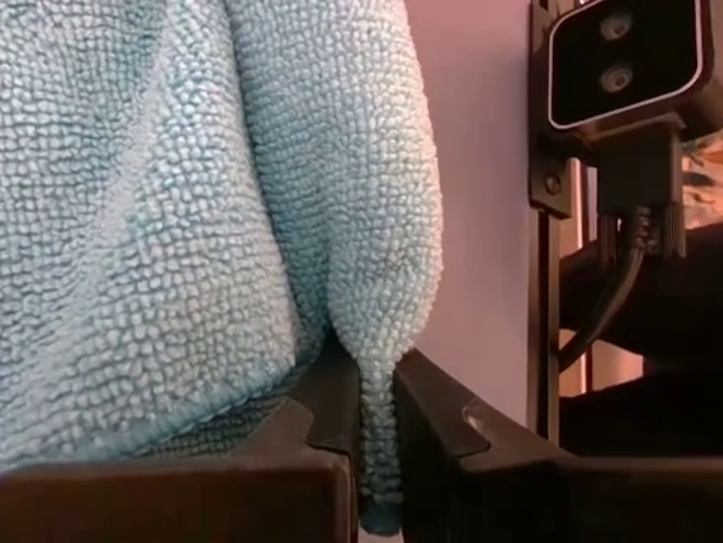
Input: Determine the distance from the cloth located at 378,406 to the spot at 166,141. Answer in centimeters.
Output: Measured point to point, the cloth located at 378,406 and the spot at 166,141 are 6.2 centimeters apart.
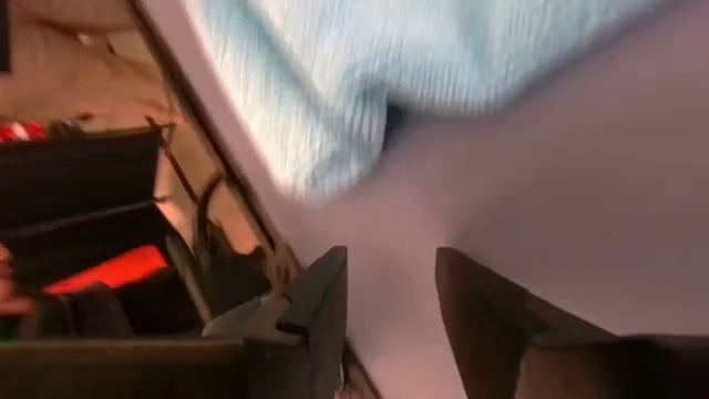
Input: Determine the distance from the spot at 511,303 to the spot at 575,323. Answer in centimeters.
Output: Measured point to point, the spot at 511,303 and the spot at 575,323 are 1.1 centimeters apart.
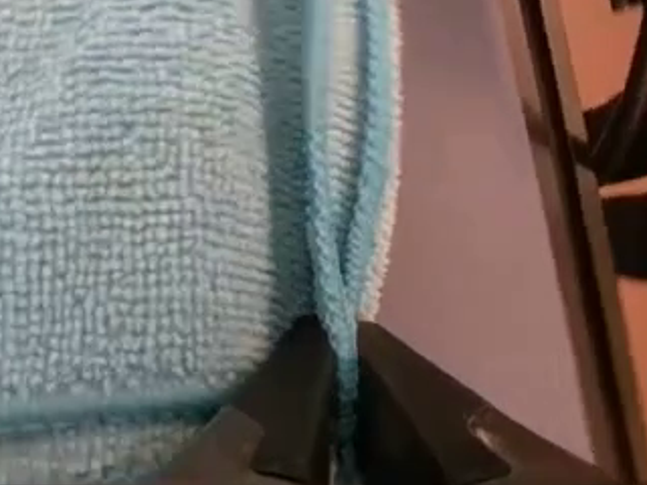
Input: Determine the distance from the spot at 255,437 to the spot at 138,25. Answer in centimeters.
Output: Measured point to point, the spot at 255,437 and the spot at 138,25 are 7.0 centimeters apart.
